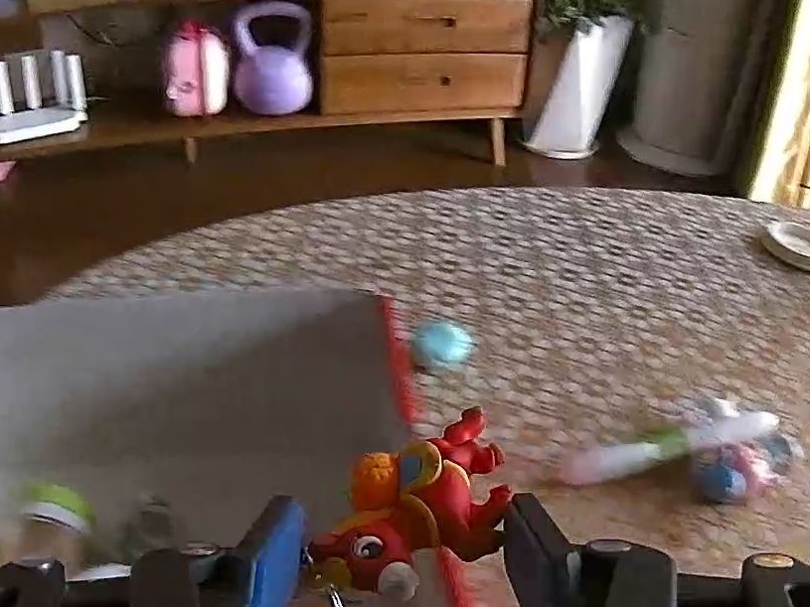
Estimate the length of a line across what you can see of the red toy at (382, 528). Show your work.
True span ~ 3.7 cm
Opposite edges: (316, 561), (471, 484)
Span in pixels = sqrt((471 - 316)**2 + (561 - 484)**2) = 173 px
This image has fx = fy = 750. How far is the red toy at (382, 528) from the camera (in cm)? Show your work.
Distance from the camera = focal length * true span / span in pixels = 750 * 3.7 / 173 = 16.0 cm
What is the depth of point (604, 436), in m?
0.44
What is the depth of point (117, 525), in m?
0.36
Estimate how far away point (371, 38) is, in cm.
159.3
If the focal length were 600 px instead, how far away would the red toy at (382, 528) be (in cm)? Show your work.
Distance from the camera = focal length * true span / span in pixels = 600 * 3.7 / 173 = 12.8 cm
